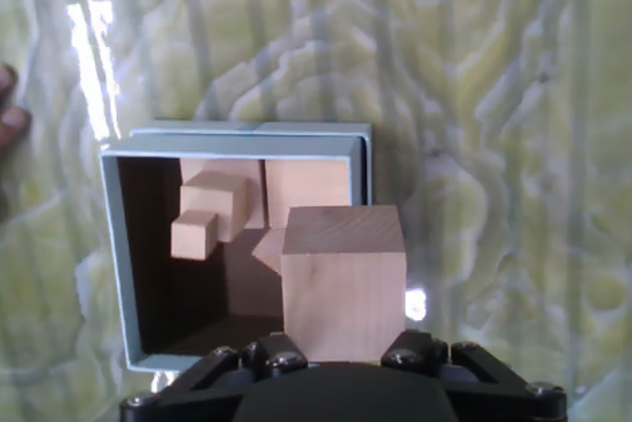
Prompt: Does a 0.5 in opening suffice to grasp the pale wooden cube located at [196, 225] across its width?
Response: No.

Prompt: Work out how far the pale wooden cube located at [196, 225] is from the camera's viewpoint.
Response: ~12.6 in.

